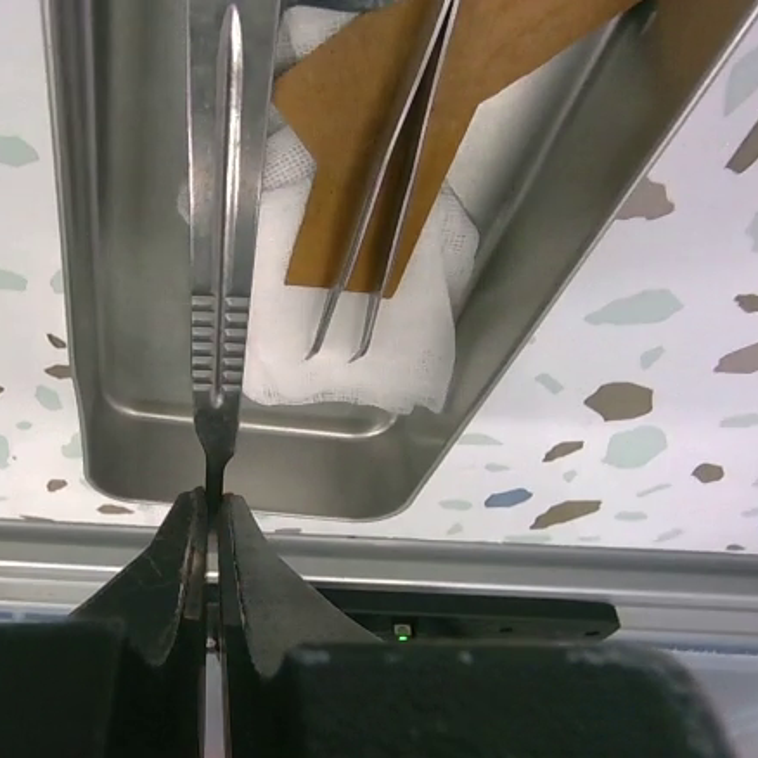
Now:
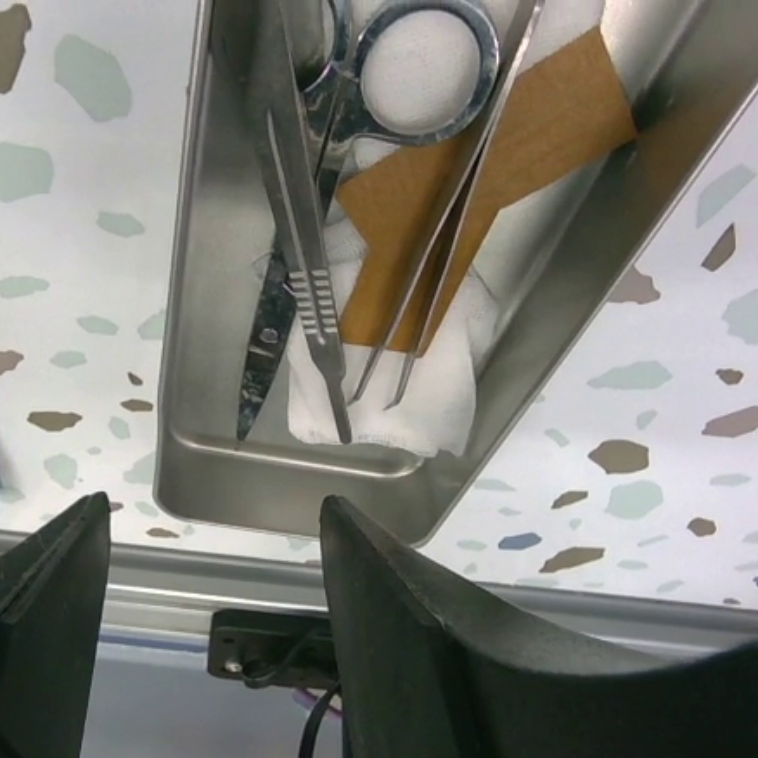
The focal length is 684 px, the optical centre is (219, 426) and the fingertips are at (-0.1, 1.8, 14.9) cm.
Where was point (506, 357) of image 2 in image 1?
[491, 293]
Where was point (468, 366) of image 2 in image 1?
[444, 305]
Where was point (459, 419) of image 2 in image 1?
[436, 369]
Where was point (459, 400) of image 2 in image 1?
[436, 347]
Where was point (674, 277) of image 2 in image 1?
[691, 184]
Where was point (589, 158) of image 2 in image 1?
[592, 25]
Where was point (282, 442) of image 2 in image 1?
[237, 404]
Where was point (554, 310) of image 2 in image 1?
[550, 231]
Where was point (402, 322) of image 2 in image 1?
[361, 254]
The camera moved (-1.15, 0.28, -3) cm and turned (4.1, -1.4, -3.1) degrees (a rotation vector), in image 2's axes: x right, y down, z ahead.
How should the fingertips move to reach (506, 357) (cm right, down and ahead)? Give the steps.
Same point in image 1: (491, 293)
Lens distortion: small
Without the rotation = (491, 293) rotated by (-4.1, 1.4, 3.1) degrees = (513, 357)
Parallax in x = 513 - 506 = 7 px, too small to triangulate
Estimated depth ≈ 17.7 cm
Right of the camera = (x - centre x) × depth / focal length = (506 - 219) × 17.7 / 684 = 7.4 cm
Down from the camera = (y - centre y) × depth / focal length = (357 - 426) × 17.7 / 684 = -1.8 cm
From the fingertips = (right, down, depth) - fingertips = (7.4, -1.8, 17.7) - (-0.1, 1.8, 14.9) = (7.5, -3.6, 2.8) cm
Between the fingers? no
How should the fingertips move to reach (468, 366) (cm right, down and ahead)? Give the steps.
Same point in image 1: (444, 305)
Lens distortion: small
Without the rotation = (444, 305) rotated by (-4.1, 1.4, 3.1) degrees = (465, 367)
Parallax in x = 465 - 468 = -3 px, too small to triangulate
Estimated depth ≈ 18.2 cm
Right of the camera = (x - centre x) × depth / focal length = (468 - 219) × 18.2 / 684 = 6.6 cm
Down from the camera = (y - centre y) × depth / focal length = (366 - 426) × 18.2 / 684 = -1.6 cm
From the fingertips = (right, down, depth) - fingertips = (6.6, -1.6, 18.2) - (-0.1, 1.8, 14.9) = (6.7, -3.4, 3.3) cm
Between the fingers? no
